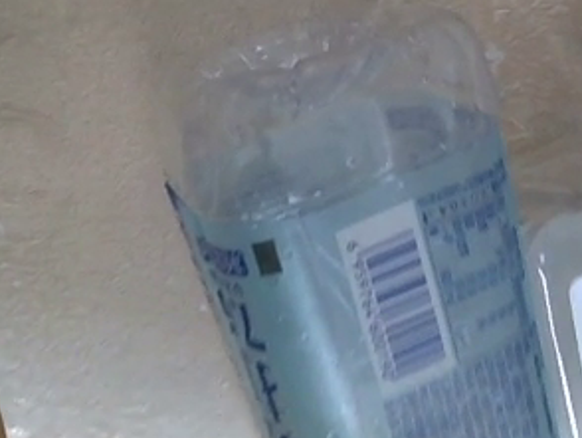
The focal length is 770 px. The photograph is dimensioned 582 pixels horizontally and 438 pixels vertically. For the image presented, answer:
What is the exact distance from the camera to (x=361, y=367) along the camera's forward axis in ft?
0.444

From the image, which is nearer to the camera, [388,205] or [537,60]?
[388,205]

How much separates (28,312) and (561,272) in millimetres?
113

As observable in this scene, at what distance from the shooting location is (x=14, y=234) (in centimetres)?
16.3

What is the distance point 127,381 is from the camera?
0.592 ft

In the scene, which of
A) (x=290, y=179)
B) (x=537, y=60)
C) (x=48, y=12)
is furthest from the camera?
(x=537, y=60)

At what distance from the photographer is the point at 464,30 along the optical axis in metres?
0.183

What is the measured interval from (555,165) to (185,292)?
10.0 cm

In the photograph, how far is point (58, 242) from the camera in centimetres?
16.7

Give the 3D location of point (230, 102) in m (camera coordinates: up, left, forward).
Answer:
(0.022, 0.011, 0.141)

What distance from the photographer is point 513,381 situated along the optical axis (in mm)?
149

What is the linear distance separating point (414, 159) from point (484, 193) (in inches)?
0.58

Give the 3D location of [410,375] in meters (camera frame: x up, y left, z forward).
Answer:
(-0.027, -0.021, 0.139)

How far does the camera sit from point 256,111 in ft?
0.444

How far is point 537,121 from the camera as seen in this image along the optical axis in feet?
0.645

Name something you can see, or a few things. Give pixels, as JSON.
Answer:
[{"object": "clear blue-labelled bottle", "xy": [377, 337]}]

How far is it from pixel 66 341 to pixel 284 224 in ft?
0.236

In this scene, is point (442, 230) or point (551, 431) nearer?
point (442, 230)
